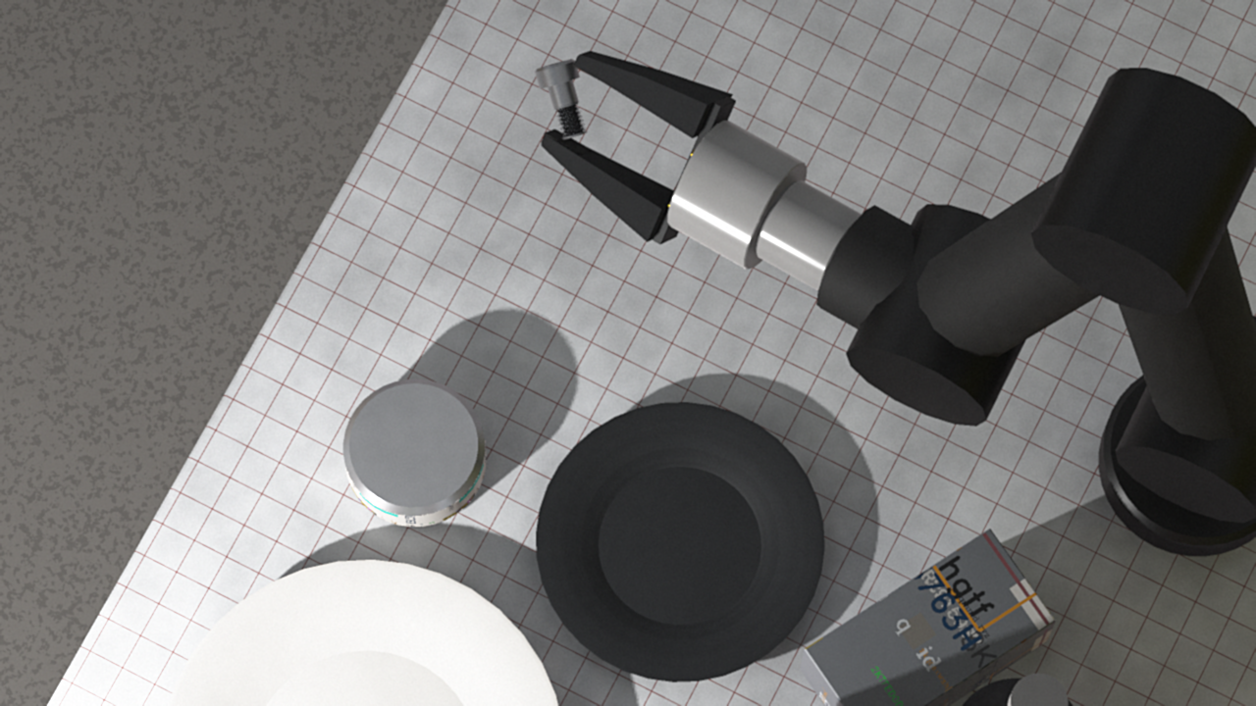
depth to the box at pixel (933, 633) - 2.43 m
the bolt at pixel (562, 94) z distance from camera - 2.44 m
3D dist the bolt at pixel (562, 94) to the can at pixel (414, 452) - 0.23 m
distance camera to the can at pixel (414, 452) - 2.48 m
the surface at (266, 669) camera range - 2.47 m
